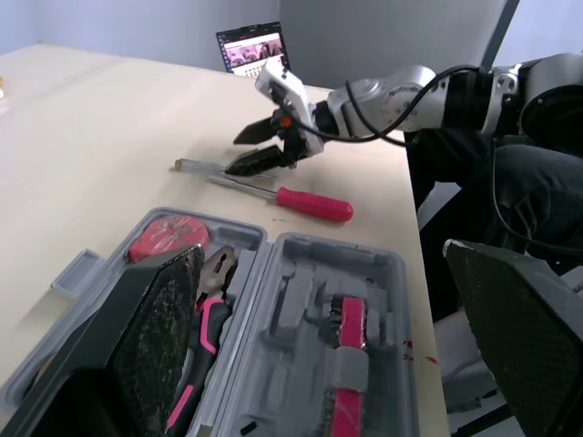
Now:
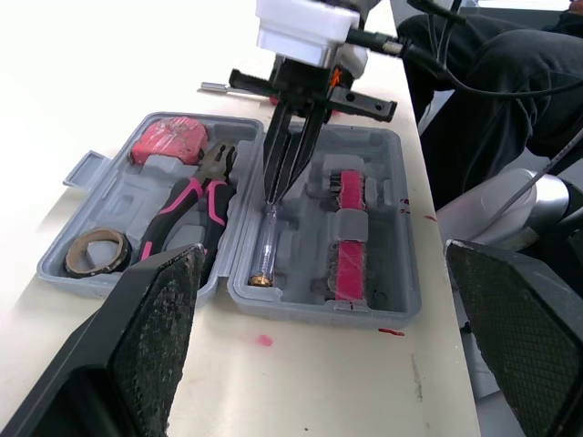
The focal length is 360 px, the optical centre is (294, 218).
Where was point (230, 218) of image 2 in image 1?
[223, 348]
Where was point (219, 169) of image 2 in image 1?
[216, 283]
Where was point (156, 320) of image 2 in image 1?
on the gripper
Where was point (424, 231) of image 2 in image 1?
[425, 377]
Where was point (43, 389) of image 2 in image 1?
on the gripper
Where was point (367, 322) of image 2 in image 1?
out of view
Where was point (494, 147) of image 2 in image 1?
hidden
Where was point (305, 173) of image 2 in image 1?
[306, 295]
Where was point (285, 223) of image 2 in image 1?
[279, 354]
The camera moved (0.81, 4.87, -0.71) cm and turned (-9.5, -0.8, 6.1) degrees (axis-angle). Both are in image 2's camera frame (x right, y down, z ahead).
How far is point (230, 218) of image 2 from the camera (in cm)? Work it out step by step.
In image 1: (223, 348)
Lens distortion: small
With the camera's turn undone = (223, 348) rotated by (9.5, 0.8, -6.1) degrees = (242, 290)
Shift in y = 290 - 218 = 72 px
Pixels from centre = 290 - 218 = 72 px
Depth = (focal length × move down - pixels from centre × move ahead) / shift = (360 × 4.87 - 72 × (-0.71)) / 72 = (1753.2 - (-51.12)) / 72 = 1804.32 / 72 = 25.1 cm
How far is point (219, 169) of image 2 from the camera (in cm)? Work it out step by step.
In image 1: (216, 283)
Lens distortion: small
With the camera's turn undone = (216, 283) rotated by (9.5, 0.8, -6.1) degrees = (227, 230)
Shift in y = 230 - 169 = 61 px
Pixels from centre = 230 - 218 = 12 px
Depth = (focal length × move down - pixels from centre × move ahead) / shift = (360 × 4.87 - 12 × (-0.71)) / 61 = (1753.2 - (-8.52)) / 61 = 1761.72 / 61 = 28.9 cm
